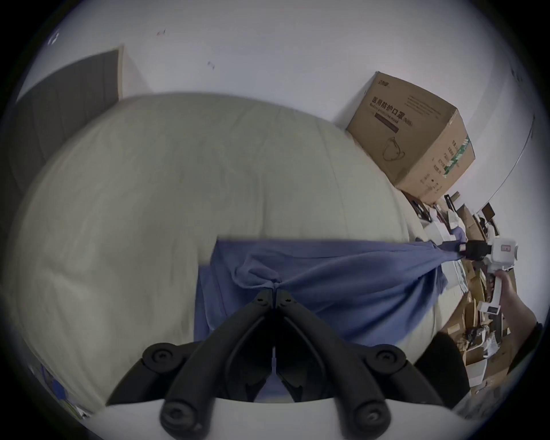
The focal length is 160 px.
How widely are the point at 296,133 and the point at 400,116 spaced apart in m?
0.566

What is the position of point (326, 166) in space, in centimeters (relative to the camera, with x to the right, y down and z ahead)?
(15.2, -16.0, 44.7)

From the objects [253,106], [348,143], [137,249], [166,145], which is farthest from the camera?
[348,143]

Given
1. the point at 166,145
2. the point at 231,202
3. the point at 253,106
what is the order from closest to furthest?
1. the point at 231,202
2. the point at 166,145
3. the point at 253,106

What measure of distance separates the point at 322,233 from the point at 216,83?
3.112 feet

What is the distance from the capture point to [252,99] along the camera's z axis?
721mm

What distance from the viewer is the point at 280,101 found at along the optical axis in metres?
0.789

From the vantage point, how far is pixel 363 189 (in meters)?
0.445

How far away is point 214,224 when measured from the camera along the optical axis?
22.8cm

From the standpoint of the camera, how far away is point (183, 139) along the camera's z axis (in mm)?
335

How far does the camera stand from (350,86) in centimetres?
70.2

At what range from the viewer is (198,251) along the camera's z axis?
0.649 feet

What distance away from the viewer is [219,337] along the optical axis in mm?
56

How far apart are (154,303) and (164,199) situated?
0.162 meters

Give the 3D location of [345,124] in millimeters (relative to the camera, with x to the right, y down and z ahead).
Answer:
(480, -666, 929)

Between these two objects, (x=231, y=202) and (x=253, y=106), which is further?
(x=253, y=106)

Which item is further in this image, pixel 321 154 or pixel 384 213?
pixel 321 154

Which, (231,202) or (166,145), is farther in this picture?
(166,145)

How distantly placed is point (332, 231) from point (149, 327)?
0.320 meters

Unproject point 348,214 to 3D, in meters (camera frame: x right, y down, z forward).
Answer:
(0.165, -0.014, 0.343)

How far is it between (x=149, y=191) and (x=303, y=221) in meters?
0.278

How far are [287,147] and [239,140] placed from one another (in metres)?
0.139

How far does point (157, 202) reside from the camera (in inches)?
8.58
